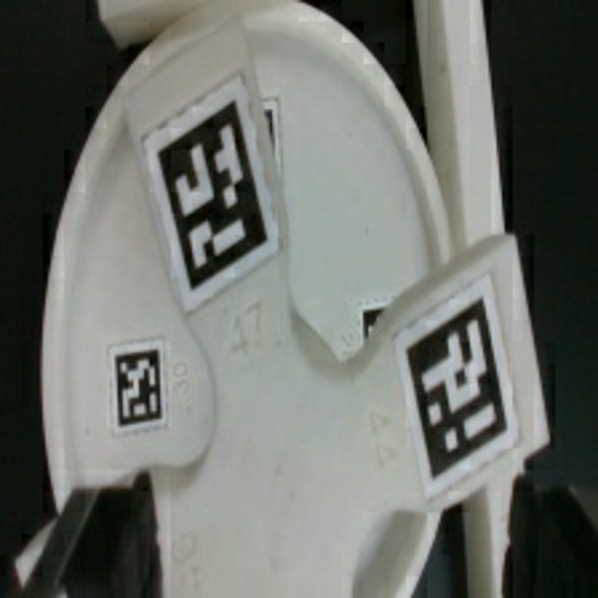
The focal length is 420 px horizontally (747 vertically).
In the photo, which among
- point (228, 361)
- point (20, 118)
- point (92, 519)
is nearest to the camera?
point (92, 519)

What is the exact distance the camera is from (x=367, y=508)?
103 mm

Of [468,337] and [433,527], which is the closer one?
[468,337]

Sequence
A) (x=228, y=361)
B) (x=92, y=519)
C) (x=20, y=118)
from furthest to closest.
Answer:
1. (x=20, y=118)
2. (x=228, y=361)
3. (x=92, y=519)

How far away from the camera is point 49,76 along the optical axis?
0.201 meters

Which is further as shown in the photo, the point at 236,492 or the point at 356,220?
the point at 356,220

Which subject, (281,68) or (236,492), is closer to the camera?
(236,492)

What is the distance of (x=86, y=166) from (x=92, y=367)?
0.054 meters

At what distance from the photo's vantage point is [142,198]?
8.07 inches

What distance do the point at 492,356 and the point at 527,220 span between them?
0.164 m

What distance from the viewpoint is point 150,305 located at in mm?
208

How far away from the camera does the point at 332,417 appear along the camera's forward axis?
102mm

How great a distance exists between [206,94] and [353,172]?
0.135 meters

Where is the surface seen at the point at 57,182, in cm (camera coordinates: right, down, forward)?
(-11.8, -3.0, 20.3)

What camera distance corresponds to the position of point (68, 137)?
0.203 meters

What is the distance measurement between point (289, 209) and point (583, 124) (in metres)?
0.174

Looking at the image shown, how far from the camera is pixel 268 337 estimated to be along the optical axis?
0.328 feet

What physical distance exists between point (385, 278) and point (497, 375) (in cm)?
12.6

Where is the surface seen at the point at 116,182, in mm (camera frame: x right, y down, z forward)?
(-89, -30, 202)

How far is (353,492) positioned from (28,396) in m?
0.177

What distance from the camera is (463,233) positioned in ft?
0.683

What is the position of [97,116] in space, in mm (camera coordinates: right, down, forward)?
(-100, -48, 205)

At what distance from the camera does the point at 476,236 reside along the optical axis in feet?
0.678
